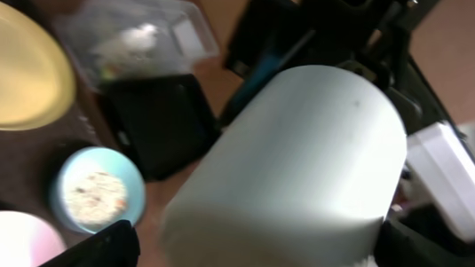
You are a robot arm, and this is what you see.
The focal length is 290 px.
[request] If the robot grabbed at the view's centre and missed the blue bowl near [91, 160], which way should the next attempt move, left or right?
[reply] Left.
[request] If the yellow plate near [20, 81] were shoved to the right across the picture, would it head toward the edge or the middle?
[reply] The middle.
